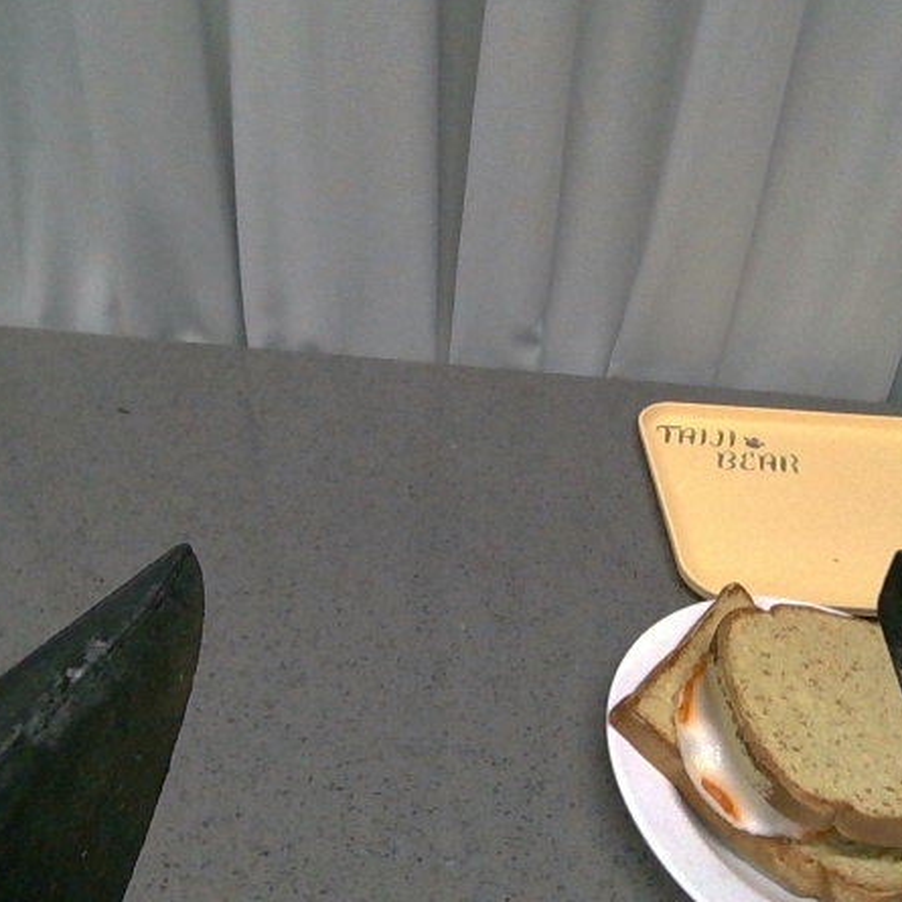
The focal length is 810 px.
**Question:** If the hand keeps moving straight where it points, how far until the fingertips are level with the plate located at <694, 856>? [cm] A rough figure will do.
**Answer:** 12 centimeters

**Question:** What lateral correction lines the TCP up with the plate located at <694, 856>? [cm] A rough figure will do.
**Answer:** 9 centimeters right

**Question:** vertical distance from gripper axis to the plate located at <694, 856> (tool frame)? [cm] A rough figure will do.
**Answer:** 26 centimeters down

